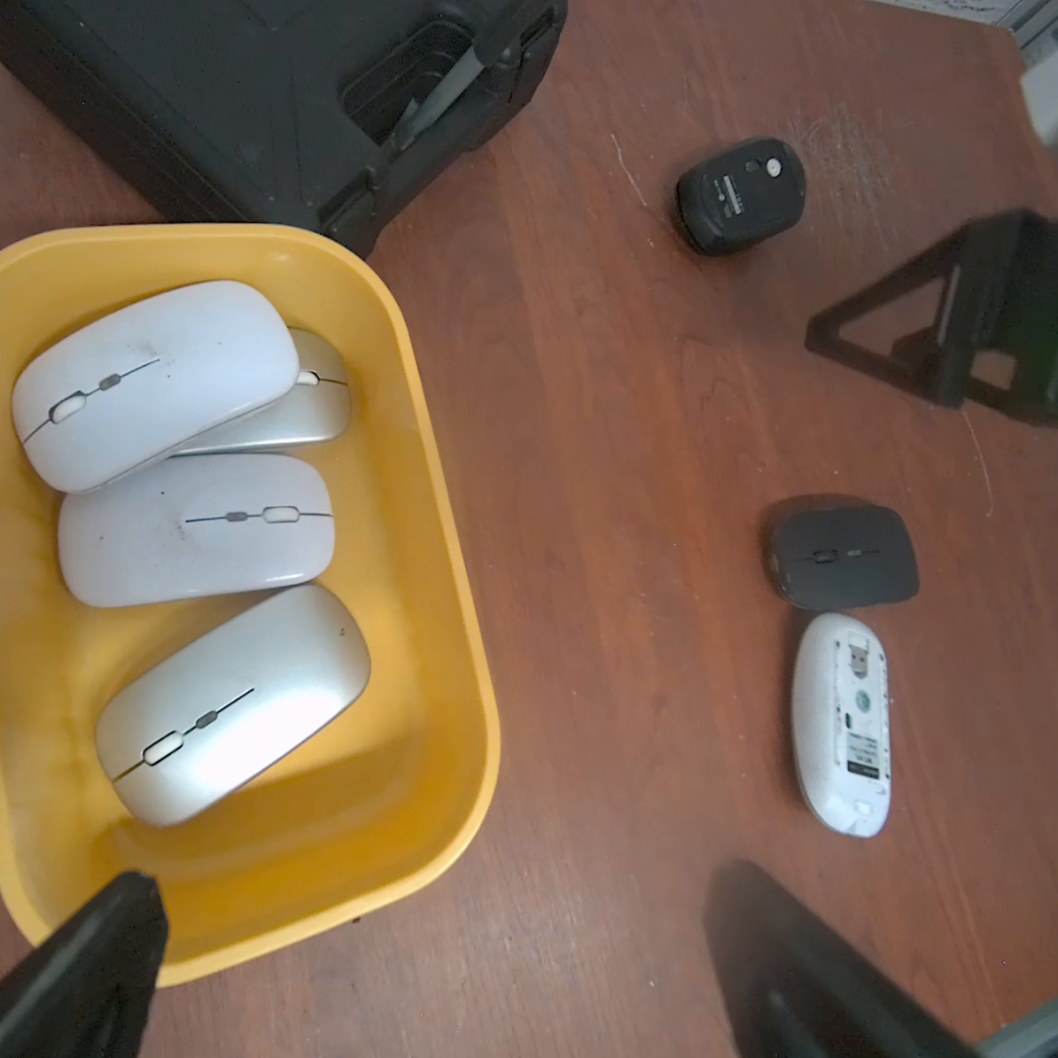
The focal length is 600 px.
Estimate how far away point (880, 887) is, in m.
0.34
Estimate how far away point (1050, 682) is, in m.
0.41
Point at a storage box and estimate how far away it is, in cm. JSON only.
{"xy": [352, 825], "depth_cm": 26.1}
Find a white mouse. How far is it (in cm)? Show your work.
Pixel: (186, 360)
Edges: (21, 441), (279, 314)
Size in pixels = √((279 − 21)² + (441 − 314)²) = 288 px
Physical size ≈ 10.9 cm
Distance = focal length × physical size ÷ size in pixels = 600 × 10.9 ÷ 288 = 22.7 cm
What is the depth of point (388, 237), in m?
0.34
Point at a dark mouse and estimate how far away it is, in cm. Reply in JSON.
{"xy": [842, 556], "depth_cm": 36.2}
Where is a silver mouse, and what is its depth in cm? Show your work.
Pixel: (263, 680)
Edges: (193, 642), (274, 763)
Size in pixels = √((274 − 193)² + (763 − 642)²) = 146 px
Physical size ≈ 5.6 cm
Distance = focal length × physical size ÷ size in pixels = 600 × 5.6 ÷ 146 = 23.0 cm
